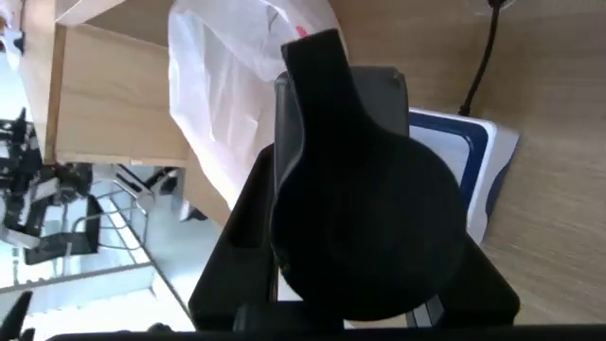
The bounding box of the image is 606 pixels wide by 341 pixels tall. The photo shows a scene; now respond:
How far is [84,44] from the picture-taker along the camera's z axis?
22.00 inches

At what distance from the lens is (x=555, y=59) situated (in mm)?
245

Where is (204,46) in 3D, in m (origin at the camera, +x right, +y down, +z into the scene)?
(-0.128, -0.157, 0.400)

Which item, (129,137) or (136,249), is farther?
(136,249)

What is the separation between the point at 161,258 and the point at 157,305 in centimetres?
35.7

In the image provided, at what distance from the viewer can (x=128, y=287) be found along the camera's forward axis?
244.9 cm

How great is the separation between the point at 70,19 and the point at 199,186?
0.362m

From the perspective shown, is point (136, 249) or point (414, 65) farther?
point (136, 249)

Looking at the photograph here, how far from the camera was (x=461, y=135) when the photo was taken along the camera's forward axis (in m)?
0.248

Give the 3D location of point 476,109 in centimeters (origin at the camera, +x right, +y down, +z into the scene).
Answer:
(16.0, -5.4, 28.3)

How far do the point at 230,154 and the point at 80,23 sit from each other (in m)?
0.385

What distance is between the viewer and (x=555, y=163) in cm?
24.1

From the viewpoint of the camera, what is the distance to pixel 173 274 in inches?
90.18

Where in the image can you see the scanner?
(478,162)

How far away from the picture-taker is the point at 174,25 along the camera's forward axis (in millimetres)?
384

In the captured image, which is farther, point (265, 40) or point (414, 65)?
point (265, 40)

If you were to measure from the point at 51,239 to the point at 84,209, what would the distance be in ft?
1.058

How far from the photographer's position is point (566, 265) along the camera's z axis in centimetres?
23.3
